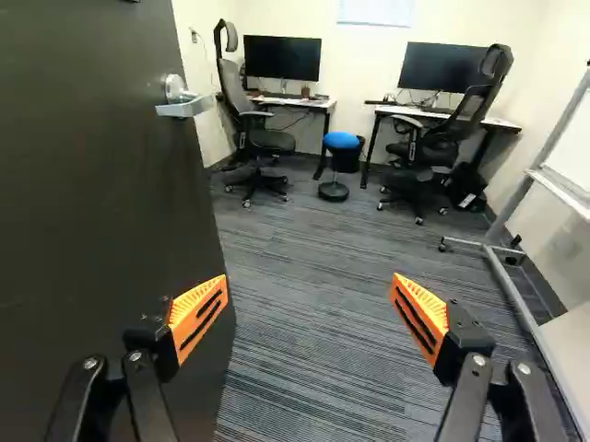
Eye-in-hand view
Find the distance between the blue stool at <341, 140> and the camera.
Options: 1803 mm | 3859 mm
1803 mm

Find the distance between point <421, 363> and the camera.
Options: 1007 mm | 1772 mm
1007 mm

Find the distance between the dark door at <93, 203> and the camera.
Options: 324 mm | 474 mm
324 mm

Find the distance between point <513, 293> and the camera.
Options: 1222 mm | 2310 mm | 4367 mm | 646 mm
1222 mm

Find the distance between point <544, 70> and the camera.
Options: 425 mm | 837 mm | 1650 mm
1650 mm

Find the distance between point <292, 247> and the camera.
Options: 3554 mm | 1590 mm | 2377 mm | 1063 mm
1590 mm

